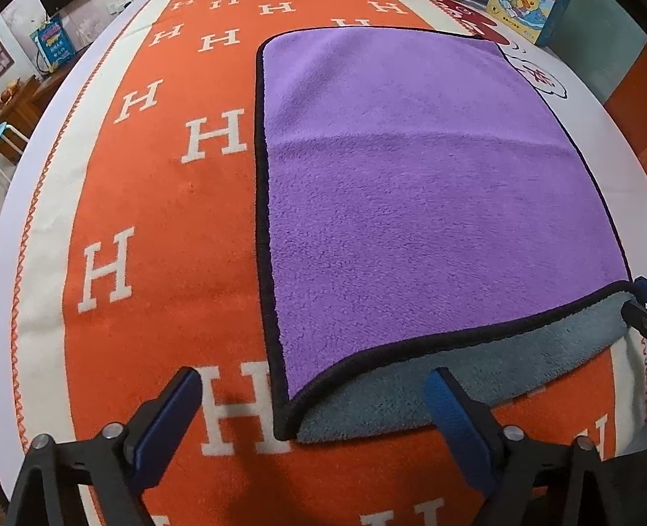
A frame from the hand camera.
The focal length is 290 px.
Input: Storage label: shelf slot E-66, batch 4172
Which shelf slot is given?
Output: Slot E-66
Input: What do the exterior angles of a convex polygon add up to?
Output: Taken one per vertex, they add up to 360 degrees.
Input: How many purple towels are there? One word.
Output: One
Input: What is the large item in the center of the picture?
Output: A purple towel with black edging
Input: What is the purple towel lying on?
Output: The purple towel is lying on an orange cloth patterned with the letter H.
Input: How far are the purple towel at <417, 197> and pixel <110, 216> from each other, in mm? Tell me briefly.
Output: My estimate is 196 mm.
